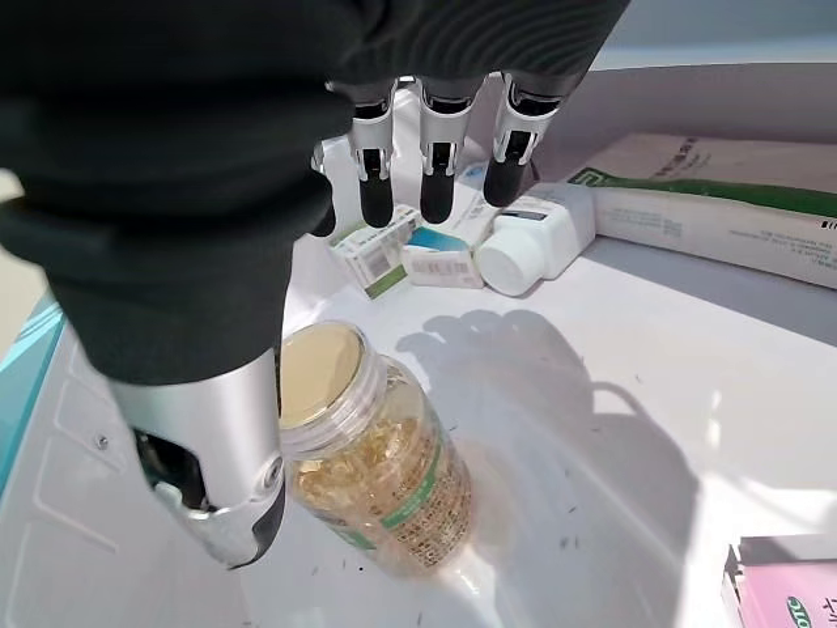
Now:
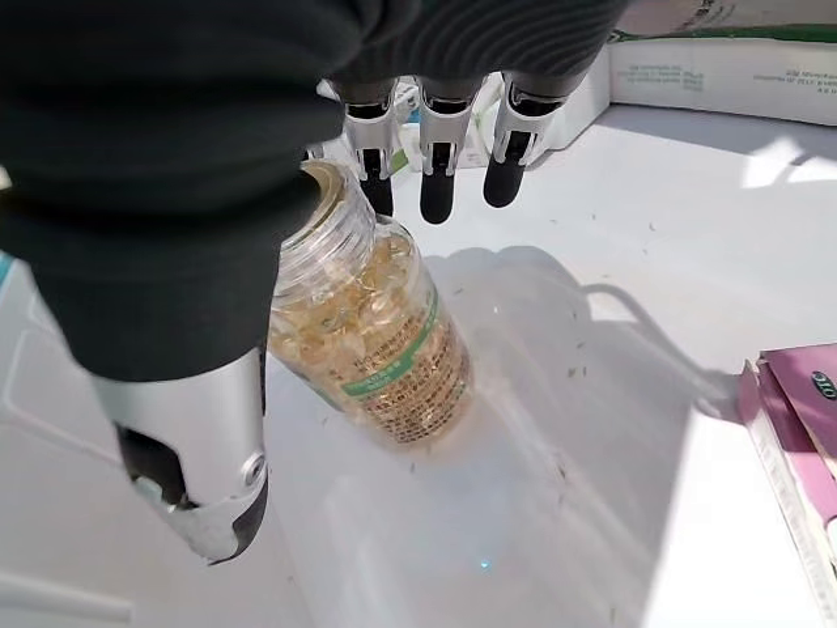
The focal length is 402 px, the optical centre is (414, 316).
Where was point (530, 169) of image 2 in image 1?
[522, 297]
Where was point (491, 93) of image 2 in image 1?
[485, 226]
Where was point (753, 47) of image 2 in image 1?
[727, 207]
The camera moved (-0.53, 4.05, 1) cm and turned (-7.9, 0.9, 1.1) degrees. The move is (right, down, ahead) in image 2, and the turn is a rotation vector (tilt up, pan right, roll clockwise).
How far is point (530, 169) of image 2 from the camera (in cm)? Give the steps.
Match in image 1: (522, 297)
Lens distortion: small
With the camera's turn undone = (522, 297) rotated by (7.9, -0.9, -1.1) degrees = (516, 239)
Disparity in y = 239 − 169 = 70 px
Pixels from centre = 239 − 316 = -77 px
Depth = (focal length × move down − pixels from centre × move ahead) / disparity = (402 × 4.05 − (-77) × 1) / 70 = (1628.1 − (-77)) / 70 = 1705.1 / 70 = 24.4 cm
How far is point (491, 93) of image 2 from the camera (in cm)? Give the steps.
Match in image 1: (485, 226)
Lens distortion: small
With the camera's turn undone = (485, 226) rotated by (7.9, -0.9, -1.1) degrees = (479, 165)
Disparity in y = 165 − 93 = 72 px
Pixels from centre = 165 − 316 = -151 px
Depth = (focal length × move down − pixels from centre × move ahead) / disparity = (402 × 4.05 − (-151) × 1) / 72 = (1628.1 − (-151)) / 72 = 1779.1 / 72 = 24.7 cm
